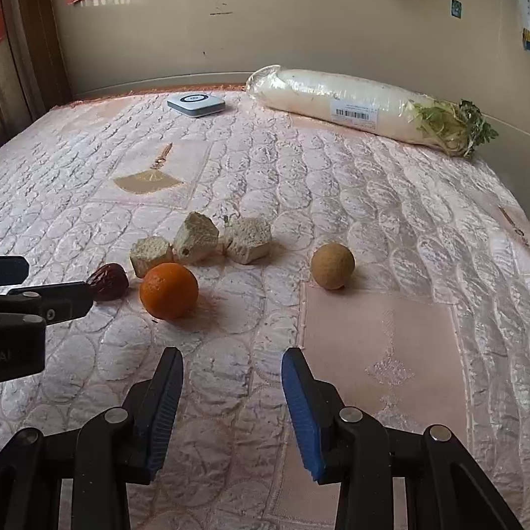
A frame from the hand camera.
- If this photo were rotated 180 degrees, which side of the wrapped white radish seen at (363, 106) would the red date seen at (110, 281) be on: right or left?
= right
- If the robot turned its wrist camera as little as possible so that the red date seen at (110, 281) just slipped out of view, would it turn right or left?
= right
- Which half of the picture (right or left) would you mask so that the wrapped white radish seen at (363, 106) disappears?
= right
